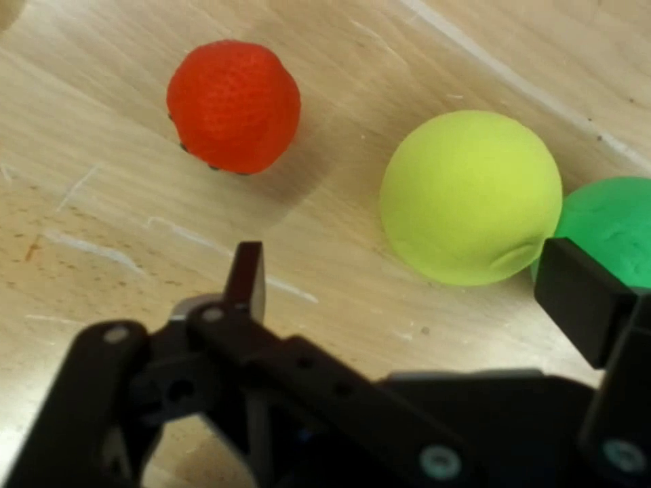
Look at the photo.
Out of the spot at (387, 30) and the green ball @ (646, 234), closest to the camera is the green ball @ (646, 234).
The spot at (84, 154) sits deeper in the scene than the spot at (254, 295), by 3 inches.
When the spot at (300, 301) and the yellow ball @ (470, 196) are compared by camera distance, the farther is the spot at (300, 301).
